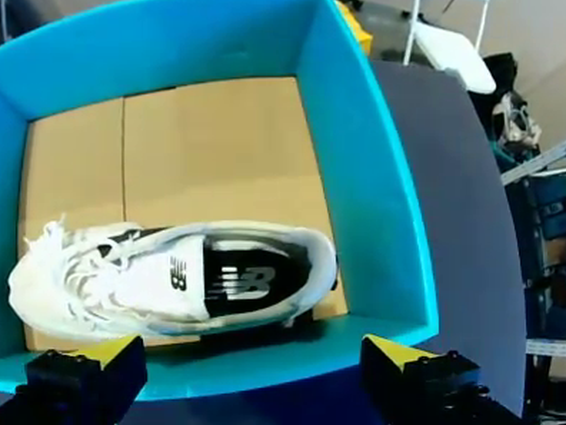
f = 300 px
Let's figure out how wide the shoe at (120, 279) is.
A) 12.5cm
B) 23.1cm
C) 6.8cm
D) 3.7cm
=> C
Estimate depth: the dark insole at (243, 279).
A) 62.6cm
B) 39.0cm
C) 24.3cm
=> C
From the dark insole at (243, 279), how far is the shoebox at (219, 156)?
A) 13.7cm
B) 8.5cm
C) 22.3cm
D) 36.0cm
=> A
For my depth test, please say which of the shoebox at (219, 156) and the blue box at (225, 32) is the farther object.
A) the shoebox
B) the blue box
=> A
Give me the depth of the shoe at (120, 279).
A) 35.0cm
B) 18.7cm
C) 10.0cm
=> B
